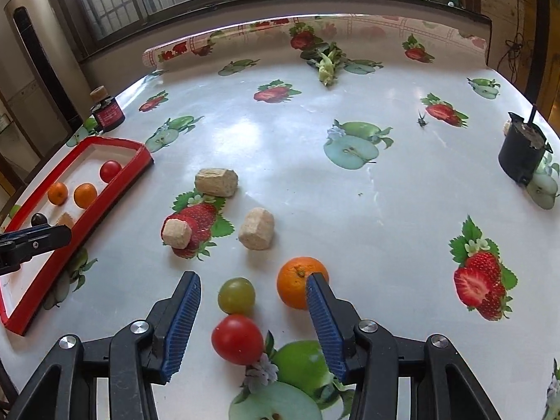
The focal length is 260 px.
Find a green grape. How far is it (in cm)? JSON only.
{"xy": [237, 296], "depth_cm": 16.3}
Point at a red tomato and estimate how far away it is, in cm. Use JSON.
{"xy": [237, 339], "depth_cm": 13.9}
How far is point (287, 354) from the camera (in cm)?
15.0
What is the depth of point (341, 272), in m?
0.178
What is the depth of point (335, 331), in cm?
7.7
